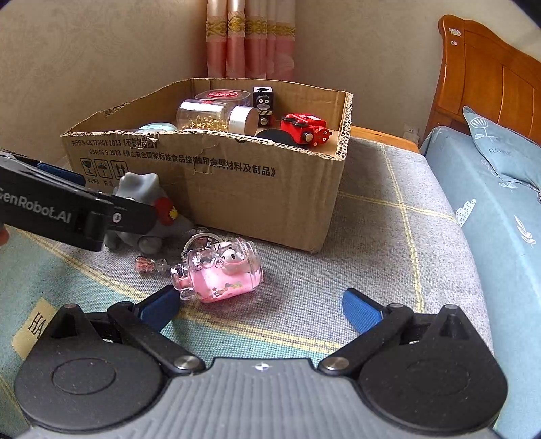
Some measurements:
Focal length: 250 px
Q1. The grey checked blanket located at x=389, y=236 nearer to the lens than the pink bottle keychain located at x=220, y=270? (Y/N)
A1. N

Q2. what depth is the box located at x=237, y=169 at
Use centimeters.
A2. 14.6 cm, roughly.

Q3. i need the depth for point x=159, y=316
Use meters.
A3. The camera is 0.106 m from point x=159, y=316.

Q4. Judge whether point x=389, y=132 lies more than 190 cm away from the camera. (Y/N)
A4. N

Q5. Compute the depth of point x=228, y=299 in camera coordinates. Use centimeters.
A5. Close to 15.2 cm.

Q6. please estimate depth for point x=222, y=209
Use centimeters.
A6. Somewhere near 17.1 cm.

